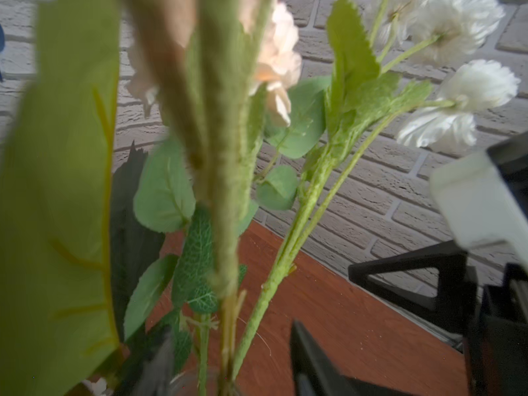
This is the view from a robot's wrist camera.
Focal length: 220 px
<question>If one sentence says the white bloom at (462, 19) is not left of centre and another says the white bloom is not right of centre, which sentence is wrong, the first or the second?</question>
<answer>the second</answer>
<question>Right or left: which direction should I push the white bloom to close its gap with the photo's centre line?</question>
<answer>left</answer>
